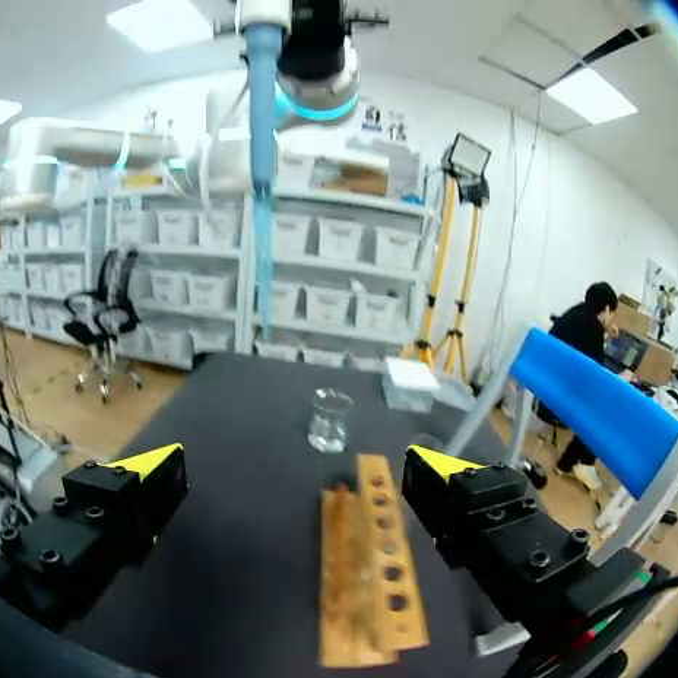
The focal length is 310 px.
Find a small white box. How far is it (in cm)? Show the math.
Position in the image: (328, 306)
Opposite edges: (308, 303), (347, 309)
Size in pixels = sqrt((347 - 308)^2 + (309 - 303)^2) = 39 px
Actual size ≈ 24.4 cm
Distance = focal length * actual size / size in pixels = 310 * 24.4 / 39 = 193.9 cm
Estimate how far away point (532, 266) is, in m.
2.084
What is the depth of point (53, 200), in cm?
195.6
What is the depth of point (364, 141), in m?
1.992
